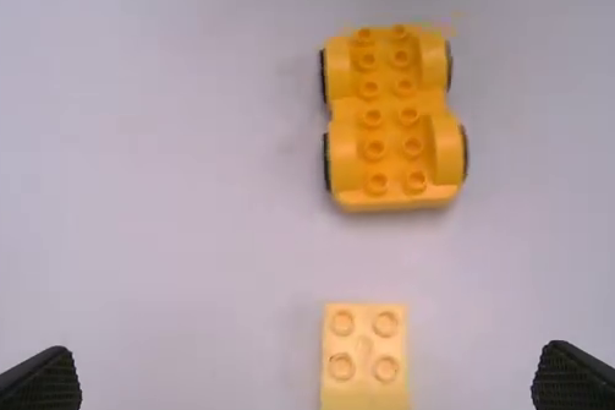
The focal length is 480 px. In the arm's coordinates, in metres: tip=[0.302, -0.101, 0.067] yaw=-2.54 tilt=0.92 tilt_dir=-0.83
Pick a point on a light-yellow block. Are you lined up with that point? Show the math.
Light-yellow block: at (364, 370)
Spot straight below the gripper: (349, 395)
Error right in the picture ≈ 0.007 m
Error up in the picture ≈ 0.009 m
Picture right, in the arm's axes = (cos(yaw), sin(yaw)) = (cos(-2.54), sin(-2.54)) = (-0.824, -0.566)
Picture up, in the arm's axes = (-sin(yaw), cos(yaw)) = (0.566, -0.824)
Move = error right × picture right + error up × picture up = 0.007 × (-0.824, -0.566) + 0.009 × (0.566, -0.824) = (-0.001, -0.011) m
New position = tip + move = (0.302, -0.101) + (-0.001, -0.011) = (0.301, -0.112) m
Length of the move = √((-0.001)² + (-0.011)²) = 0.011 m
Lined up (within 0.02 m)? 0.011 < 0.02, so yes
